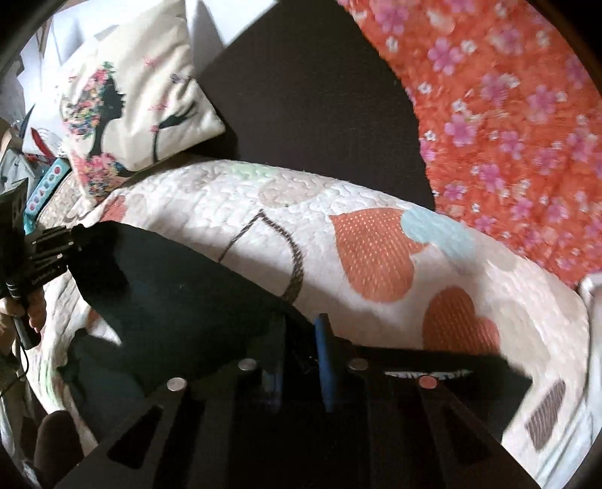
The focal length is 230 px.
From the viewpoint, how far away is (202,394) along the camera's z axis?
2.50 inches

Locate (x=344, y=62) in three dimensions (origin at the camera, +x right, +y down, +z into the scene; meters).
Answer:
(0.046, -0.195, 0.164)

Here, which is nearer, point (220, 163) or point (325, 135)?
point (325, 135)

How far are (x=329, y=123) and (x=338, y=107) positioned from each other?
2.6 centimetres

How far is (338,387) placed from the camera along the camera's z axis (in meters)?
0.070

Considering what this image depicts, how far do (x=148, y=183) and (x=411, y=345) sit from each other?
0.470m

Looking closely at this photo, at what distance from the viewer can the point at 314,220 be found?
0.245 meters

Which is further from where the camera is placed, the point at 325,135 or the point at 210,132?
the point at 210,132

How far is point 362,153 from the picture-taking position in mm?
245

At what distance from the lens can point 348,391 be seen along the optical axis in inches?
2.73

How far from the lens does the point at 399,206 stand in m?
0.244

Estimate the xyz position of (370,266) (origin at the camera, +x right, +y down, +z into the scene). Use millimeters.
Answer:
(67, 7, 205)

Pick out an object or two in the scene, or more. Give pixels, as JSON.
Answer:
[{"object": "pants", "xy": [181, 293]}]

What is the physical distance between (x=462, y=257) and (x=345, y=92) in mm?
210

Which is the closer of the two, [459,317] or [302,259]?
[459,317]

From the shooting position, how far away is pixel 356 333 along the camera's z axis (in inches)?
6.97

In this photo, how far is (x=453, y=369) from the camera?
121 mm

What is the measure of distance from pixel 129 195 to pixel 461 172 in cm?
53.0
